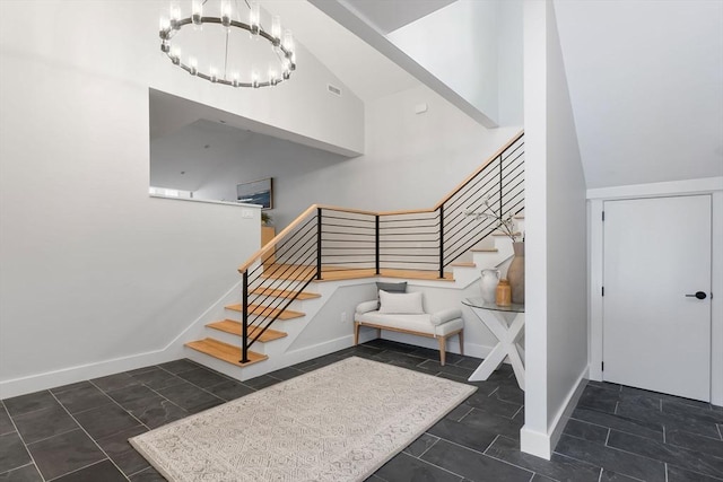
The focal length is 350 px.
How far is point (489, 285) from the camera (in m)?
3.343
